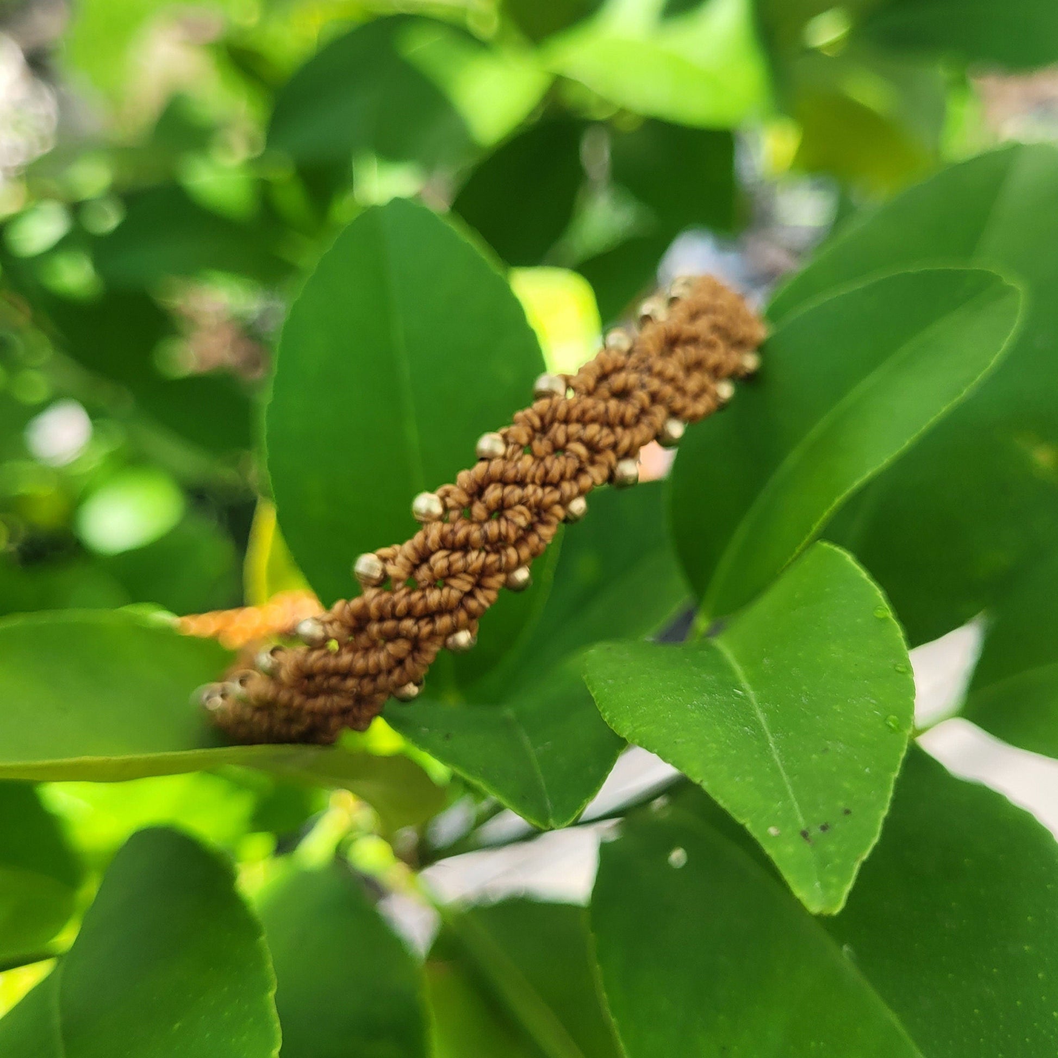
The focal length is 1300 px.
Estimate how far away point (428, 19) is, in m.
0.193
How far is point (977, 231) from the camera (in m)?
0.156
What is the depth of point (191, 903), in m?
0.135
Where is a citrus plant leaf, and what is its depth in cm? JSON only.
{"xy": [386, 383], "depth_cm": 15.0}
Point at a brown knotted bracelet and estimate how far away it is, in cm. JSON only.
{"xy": [493, 518], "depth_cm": 12.6}
